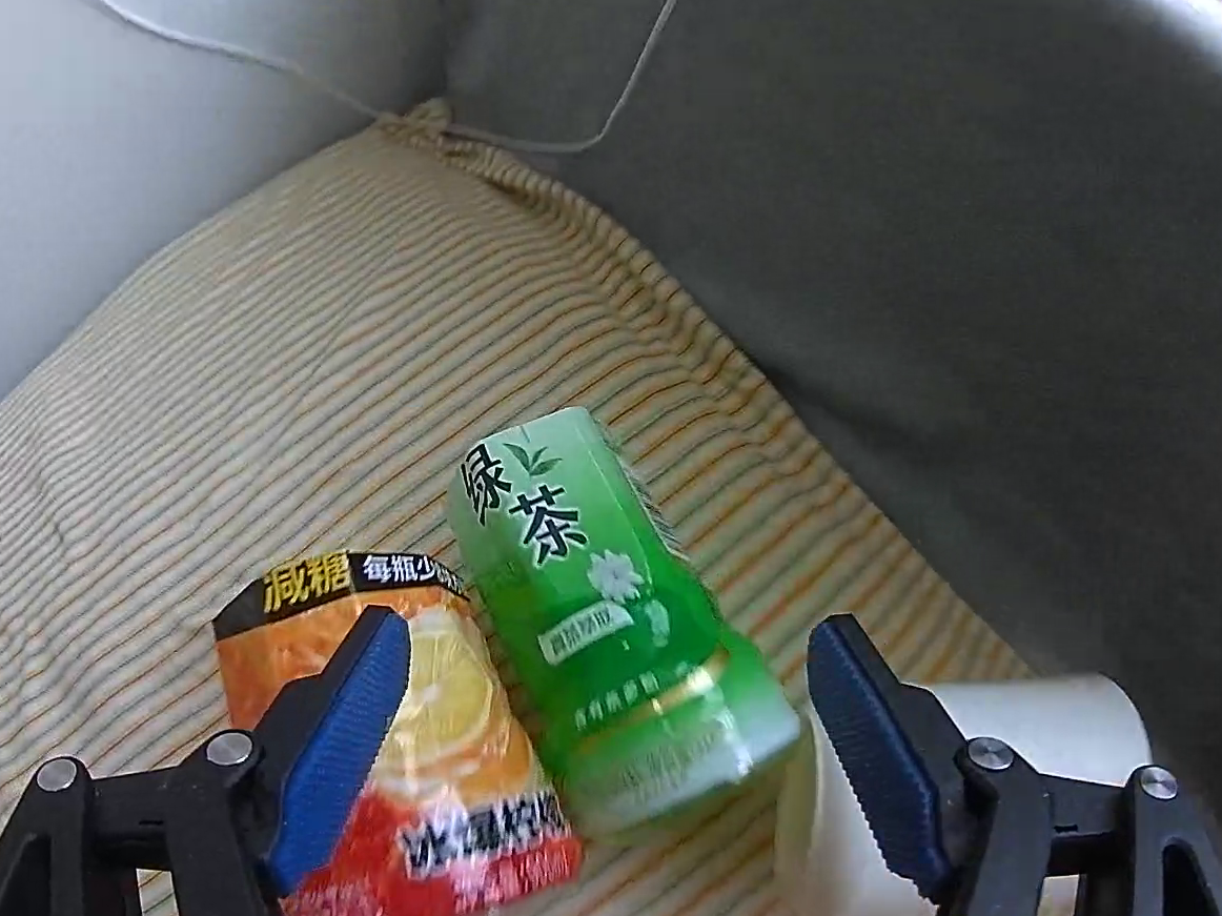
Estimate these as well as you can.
Input: Hooking the white plastic cup at (1074, 729) and towing it leftward across the picture would take it which way, toward the centre or away from the centre?
Output: toward the centre
Input: If this photo were printed across a two-page spread, which page would the white plastic cup at (1074, 729) be on, right or left?
Output: right
